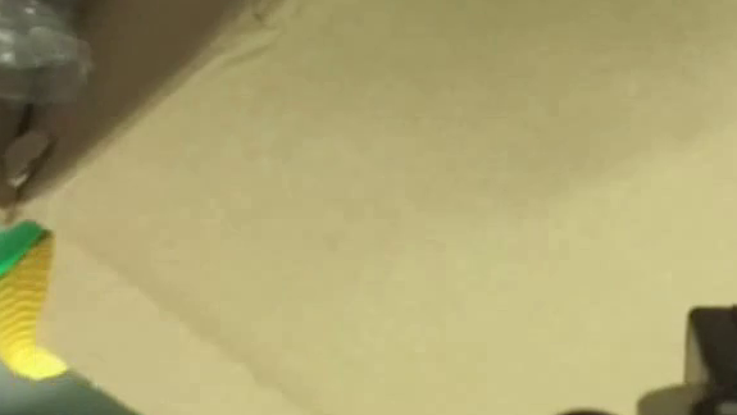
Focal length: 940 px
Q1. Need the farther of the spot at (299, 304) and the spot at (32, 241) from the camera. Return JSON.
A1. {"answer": "spot at (32, 241)"}

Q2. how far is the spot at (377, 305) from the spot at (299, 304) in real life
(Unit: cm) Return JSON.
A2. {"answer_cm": 1.9}

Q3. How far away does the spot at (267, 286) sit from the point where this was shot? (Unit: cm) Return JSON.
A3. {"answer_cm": 23.1}

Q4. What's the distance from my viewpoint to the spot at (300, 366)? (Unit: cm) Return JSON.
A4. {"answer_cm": 24.6}

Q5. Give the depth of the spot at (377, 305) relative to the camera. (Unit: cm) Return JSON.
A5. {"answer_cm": 23.3}

